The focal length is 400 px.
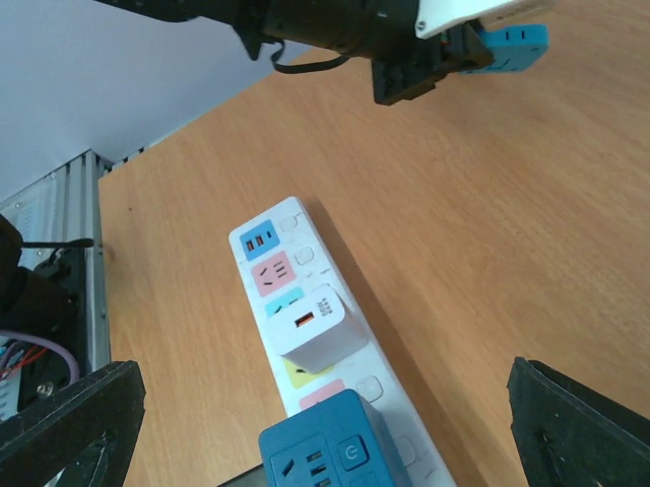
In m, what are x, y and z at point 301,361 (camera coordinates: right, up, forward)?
(-0.013, -0.078, 0.256)

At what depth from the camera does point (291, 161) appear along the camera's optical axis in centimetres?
45.9

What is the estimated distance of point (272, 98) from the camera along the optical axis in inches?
21.48

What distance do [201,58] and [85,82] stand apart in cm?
16.8

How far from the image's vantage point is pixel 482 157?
370mm

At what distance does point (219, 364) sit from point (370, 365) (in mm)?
145

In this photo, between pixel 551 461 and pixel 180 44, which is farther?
pixel 180 44

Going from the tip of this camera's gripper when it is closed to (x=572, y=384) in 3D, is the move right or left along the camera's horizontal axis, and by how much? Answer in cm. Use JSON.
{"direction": "right", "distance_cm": 4.8}

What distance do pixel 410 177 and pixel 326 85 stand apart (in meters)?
0.209

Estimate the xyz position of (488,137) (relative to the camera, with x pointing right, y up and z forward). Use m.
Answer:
(0.159, 0.099, 0.381)

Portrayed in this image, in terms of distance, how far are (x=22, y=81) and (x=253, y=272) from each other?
18.42 inches

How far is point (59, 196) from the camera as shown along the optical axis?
0.592m

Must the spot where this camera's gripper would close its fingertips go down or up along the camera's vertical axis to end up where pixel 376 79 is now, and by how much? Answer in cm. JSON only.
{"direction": "up", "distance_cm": 15.7}

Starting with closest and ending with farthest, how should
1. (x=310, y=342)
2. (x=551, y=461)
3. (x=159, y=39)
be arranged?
(x=551, y=461) → (x=310, y=342) → (x=159, y=39)

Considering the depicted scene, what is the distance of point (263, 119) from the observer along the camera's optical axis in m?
0.526

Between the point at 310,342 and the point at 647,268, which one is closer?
the point at 310,342

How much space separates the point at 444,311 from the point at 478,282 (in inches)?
1.40

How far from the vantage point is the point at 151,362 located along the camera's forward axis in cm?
37.2

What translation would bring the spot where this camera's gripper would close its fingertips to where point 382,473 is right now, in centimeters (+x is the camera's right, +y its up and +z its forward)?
(2.7, -7.2, 8.5)

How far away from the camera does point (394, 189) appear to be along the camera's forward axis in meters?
0.385

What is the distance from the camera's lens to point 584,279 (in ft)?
0.919

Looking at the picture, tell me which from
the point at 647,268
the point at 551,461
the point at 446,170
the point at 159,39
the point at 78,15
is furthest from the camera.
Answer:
the point at 159,39

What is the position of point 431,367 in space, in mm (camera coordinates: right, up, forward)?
(78, -91, 284)

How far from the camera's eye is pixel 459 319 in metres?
0.296

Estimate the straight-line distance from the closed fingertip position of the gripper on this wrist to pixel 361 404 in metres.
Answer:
0.119

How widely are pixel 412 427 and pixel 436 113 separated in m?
0.316

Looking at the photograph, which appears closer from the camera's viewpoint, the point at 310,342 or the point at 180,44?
the point at 310,342
